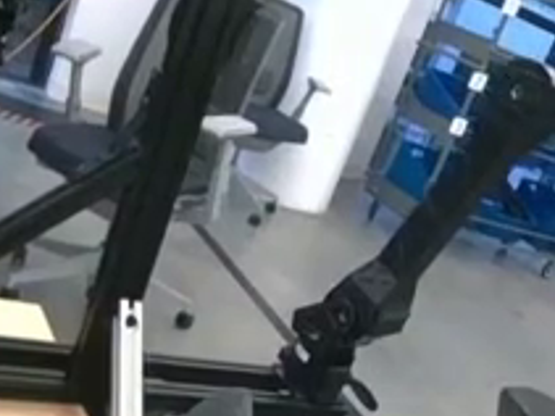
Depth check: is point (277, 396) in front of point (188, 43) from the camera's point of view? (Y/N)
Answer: N
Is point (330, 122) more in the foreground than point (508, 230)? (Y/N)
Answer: Y
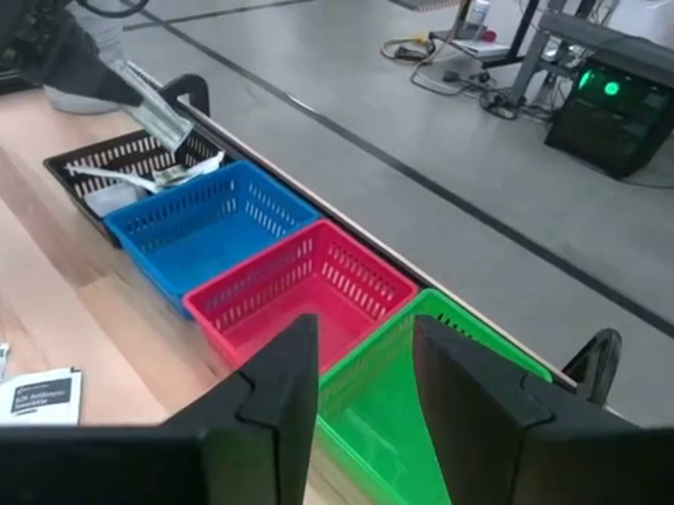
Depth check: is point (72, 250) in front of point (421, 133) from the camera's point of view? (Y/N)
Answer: Y
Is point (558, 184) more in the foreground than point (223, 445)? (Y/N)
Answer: N
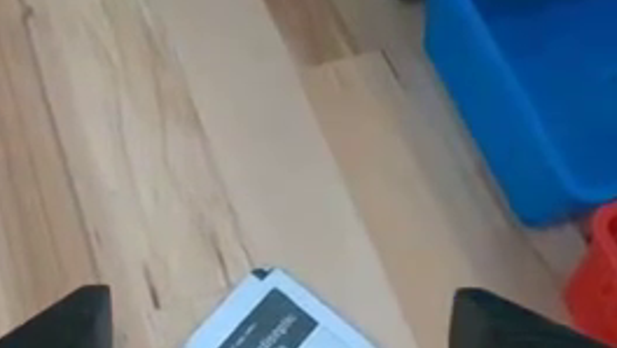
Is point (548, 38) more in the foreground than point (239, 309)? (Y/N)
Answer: N
